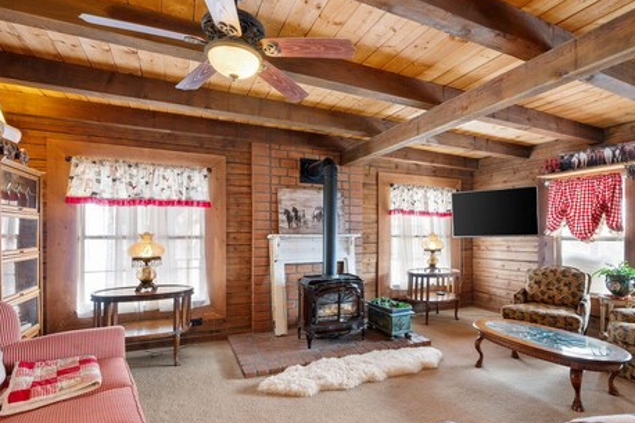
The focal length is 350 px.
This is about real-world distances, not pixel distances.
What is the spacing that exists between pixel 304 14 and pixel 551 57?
58.3 inches

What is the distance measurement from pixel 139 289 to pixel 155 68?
2069 mm

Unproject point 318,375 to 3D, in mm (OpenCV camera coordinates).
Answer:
(27, 1415, 2937)

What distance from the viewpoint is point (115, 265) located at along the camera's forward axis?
408 cm

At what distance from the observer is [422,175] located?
561 centimetres

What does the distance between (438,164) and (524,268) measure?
6.82ft

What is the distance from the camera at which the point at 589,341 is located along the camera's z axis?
8.27 feet

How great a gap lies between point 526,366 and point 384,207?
2928 millimetres

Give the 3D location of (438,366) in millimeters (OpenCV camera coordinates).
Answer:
(1183, 1501, 3135)

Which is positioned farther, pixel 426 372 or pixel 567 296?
pixel 567 296

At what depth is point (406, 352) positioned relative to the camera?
133 inches

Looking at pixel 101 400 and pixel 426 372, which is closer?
pixel 101 400

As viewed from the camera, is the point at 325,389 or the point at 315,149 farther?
the point at 315,149

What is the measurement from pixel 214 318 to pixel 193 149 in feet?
6.65

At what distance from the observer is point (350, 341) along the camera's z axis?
12.7 ft

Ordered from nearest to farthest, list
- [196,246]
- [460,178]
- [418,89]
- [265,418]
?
[265,418]
[418,89]
[196,246]
[460,178]

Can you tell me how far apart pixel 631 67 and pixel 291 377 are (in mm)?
3582

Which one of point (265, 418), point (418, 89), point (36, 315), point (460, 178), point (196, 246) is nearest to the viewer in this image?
point (265, 418)

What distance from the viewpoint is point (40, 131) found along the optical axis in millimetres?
3996

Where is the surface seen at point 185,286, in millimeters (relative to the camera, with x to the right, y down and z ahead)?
(-1413, 847, 4051)

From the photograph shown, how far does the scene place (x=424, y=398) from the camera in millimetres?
2539

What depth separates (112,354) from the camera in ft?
7.98

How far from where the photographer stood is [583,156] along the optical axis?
159 inches
